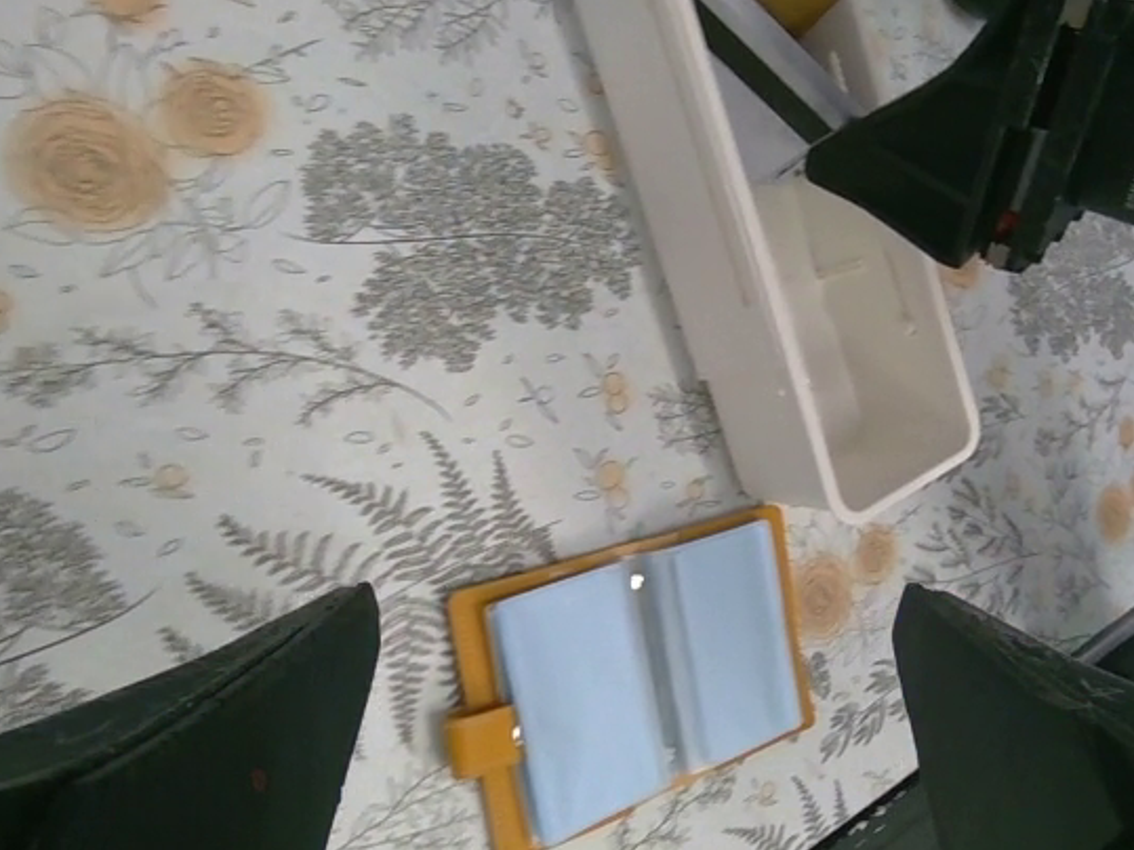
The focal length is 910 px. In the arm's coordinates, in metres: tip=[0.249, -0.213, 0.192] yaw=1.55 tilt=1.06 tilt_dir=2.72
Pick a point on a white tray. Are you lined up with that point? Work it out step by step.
White tray: at (808, 293)
Where the gripper would land if lowered vertically: (330, 579)
Error right in the image ≈ 0.209 m
Error up in the image ≈ 0.129 m
Image right, in the arm's axes = (cos(yaw), sin(yaw)) = (cos(1.55), sin(1.55)) = (0.021, 1.000)
Image up, in the arm's axes = (-sin(yaw), cos(yaw)) = (-1.000, 0.021)
Move = error right * image right + error up * image up = 0.209 * (0.021, 1.000) + 0.129 * (-1.000, 0.021) = (-0.125, 0.212) m
New position = tip + move = (0.249, -0.213) + (-0.125, 0.212) = (0.124, -0.001) m
Distance to move = sqrt((-0.125)^2 + 0.212^2) = 0.246 m
Lined up (within 0.02 m)? 0.246 >= 0.02, so no
